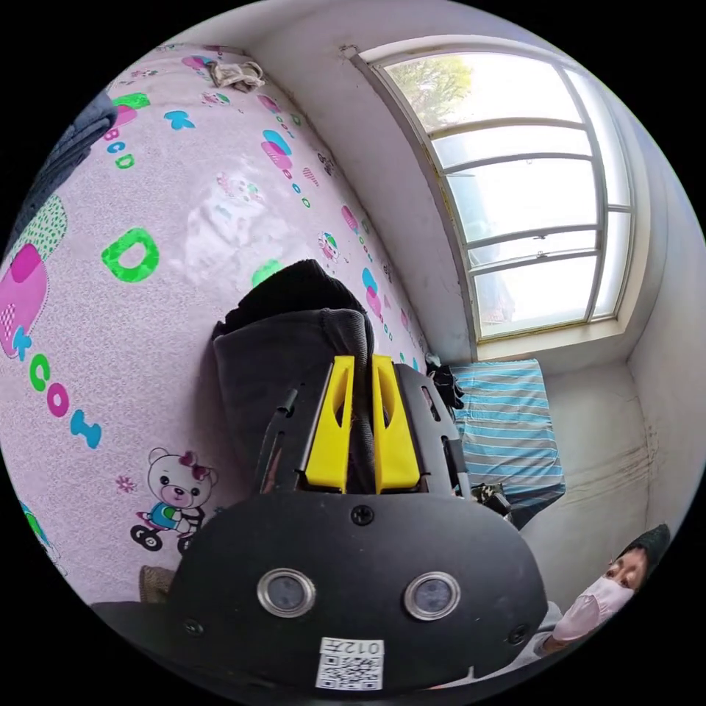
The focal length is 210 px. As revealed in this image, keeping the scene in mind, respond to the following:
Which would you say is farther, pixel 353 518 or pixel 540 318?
pixel 540 318

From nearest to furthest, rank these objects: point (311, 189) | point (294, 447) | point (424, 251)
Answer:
point (294, 447), point (311, 189), point (424, 251)

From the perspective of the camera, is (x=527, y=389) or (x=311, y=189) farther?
(x=527, y=389)

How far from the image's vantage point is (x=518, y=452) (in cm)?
126.3

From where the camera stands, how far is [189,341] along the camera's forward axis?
28.3 cm

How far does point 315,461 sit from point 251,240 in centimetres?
54.0

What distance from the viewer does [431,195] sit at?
99.8 cm

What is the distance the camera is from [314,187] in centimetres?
70.4

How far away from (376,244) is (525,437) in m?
1.912

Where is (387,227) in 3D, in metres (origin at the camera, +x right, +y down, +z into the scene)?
(0.213, -0.897, 1.245)

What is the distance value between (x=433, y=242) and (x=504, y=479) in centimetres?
187.0

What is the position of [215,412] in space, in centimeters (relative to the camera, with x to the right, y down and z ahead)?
(-24.8, 9.5, 30.6)

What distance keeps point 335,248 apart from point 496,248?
4.858 feet

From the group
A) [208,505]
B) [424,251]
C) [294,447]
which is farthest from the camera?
[424,251]

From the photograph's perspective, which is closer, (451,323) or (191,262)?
(191,262)

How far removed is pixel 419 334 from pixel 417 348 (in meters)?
0.223

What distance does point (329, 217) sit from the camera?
77.9 cm

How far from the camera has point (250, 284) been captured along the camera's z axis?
16.24 inches

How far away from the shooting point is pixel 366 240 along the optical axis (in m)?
1.105

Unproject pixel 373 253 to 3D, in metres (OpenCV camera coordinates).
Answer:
(0.103, -0.636, 1.158)

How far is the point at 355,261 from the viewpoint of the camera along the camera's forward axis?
92.2cm

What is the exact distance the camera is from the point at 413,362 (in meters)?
1.505

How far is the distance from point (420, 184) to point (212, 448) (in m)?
1.532
